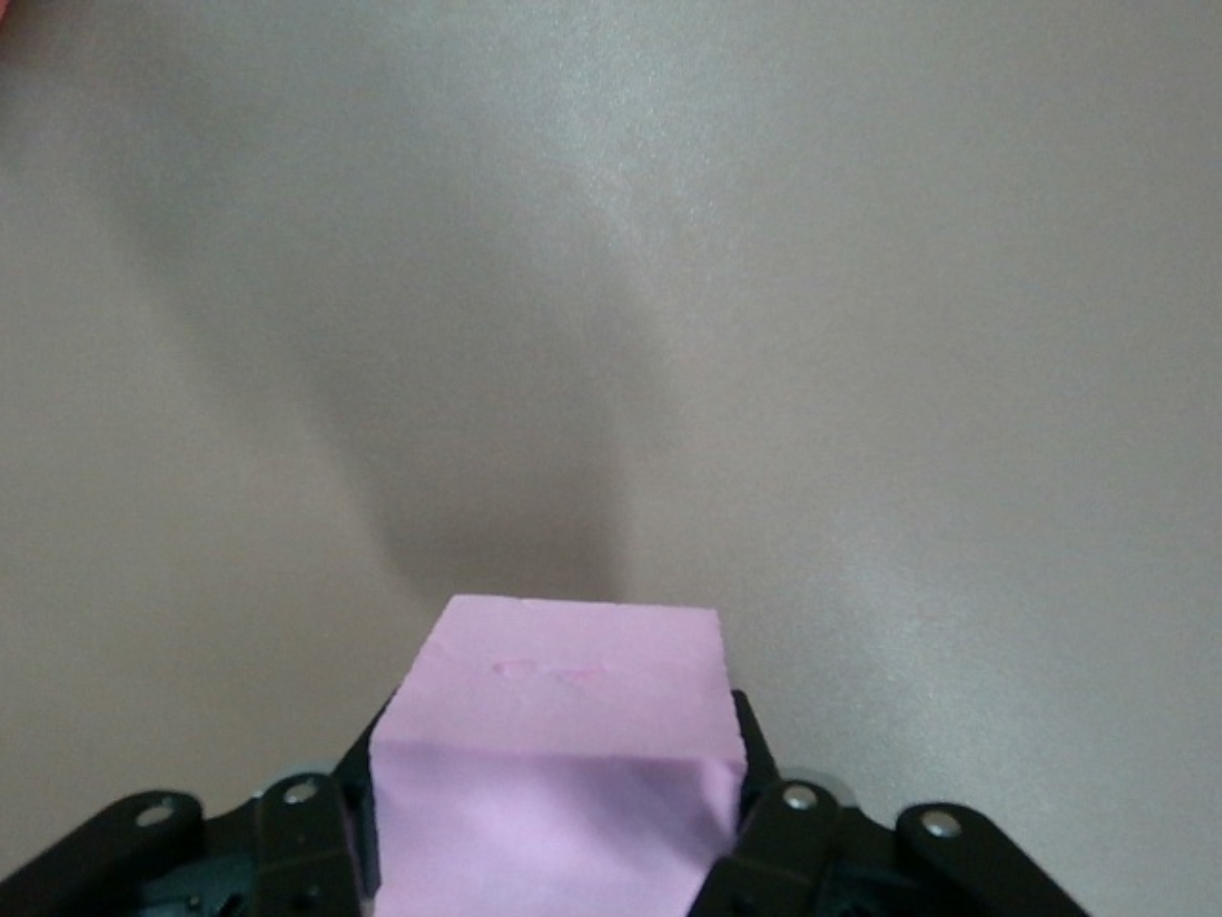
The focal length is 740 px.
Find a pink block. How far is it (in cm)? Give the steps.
Position in the image: (558, 755)
Endpoints: (371, 756), (743, 756)
Apparent span = 743 − 371 = 372 px
Real span ≈ 5.9 cm
Distance = focal length × real span / apparent span = 740 × 5.9 / 372 = 11.7 cm
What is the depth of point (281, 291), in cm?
23.8
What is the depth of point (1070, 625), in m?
0.235
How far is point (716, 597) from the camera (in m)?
0.242
